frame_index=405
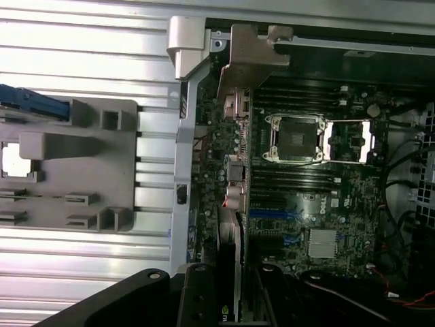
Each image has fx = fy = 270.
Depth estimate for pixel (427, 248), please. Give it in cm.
35.5
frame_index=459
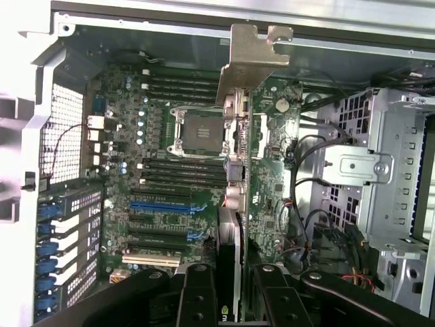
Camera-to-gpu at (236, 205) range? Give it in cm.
14.5
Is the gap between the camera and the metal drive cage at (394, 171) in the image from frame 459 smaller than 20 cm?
no
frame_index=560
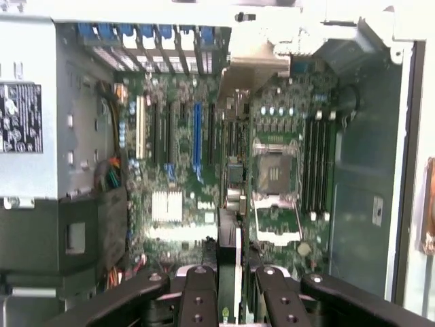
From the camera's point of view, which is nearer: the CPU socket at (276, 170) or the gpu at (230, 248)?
gpu
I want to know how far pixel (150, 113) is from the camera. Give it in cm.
39.2
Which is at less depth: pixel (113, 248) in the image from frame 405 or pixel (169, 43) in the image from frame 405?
pixel (169, 43) in the image from frame 405
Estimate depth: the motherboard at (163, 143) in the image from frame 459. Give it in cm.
40.0
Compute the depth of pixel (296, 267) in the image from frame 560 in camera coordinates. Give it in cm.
41.8
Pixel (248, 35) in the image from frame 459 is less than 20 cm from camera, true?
yes
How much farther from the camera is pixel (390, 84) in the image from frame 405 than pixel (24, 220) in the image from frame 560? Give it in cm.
14.6
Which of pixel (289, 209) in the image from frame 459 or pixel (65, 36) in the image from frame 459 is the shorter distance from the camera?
pixel (65, 36) in the image from frame 459
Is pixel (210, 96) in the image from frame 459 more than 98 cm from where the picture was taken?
no
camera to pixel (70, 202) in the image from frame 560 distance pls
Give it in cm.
26.2
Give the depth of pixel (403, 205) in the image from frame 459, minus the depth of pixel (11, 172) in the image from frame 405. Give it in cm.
-6.8
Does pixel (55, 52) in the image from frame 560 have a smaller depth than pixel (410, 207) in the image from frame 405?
yes
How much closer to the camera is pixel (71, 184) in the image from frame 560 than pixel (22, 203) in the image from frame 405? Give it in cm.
13.7
